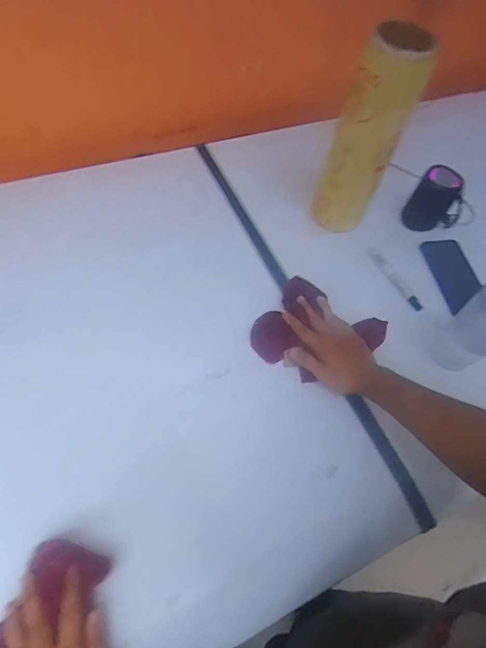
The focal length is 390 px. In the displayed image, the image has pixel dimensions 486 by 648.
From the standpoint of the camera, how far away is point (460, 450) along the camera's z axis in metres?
0.48

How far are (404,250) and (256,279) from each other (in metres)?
0.32

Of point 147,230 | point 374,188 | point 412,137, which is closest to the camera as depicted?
point 374,188

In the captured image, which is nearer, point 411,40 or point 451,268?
point 411,40

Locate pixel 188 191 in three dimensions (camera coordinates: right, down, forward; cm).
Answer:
(-10.8, -26.4, 77.9)

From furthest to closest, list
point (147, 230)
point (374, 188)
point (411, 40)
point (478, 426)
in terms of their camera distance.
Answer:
point (147, 230) > point (374, 188) > point (411, 40) > point (478, 426)

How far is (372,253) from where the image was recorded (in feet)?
2.54

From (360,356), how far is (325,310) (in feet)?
0.33

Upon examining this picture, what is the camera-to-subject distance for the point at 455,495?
52.4 centimetres

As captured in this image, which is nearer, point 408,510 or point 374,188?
point 408,510

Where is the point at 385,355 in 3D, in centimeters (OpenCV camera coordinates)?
(27.6, 6.2, 76.0)

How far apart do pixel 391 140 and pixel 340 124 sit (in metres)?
0.09

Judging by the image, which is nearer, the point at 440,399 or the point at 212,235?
the point at 440,399

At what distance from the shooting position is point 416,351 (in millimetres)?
709

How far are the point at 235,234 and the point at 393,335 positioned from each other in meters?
0.36

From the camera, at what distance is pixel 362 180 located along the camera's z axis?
2.180 ft

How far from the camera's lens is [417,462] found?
555 millimetres

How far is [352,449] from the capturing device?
56.7 centimetres

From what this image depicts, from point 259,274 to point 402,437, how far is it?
1.164 ft

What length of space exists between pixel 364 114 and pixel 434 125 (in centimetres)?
38.7

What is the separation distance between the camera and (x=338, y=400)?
1.989 feet

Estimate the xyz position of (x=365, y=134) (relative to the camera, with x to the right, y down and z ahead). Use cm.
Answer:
(18.9, -29.2, 60.1)

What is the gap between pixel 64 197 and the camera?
737 mm
